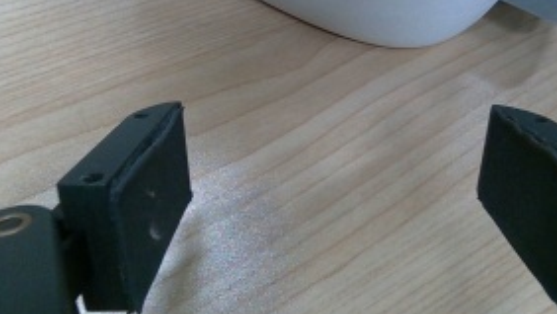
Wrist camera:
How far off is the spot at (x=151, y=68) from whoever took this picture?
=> approximately 148 mm
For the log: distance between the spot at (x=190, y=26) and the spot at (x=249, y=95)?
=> approximately 36 mm
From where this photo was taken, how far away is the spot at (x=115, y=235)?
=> approximately 73 mm
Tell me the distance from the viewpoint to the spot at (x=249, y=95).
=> approximately 149 mm
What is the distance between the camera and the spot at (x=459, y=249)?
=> approximately 133 mm
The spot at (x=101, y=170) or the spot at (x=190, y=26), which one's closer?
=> the spot at (x=101, y=170)
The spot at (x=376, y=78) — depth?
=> approximately 159 mm
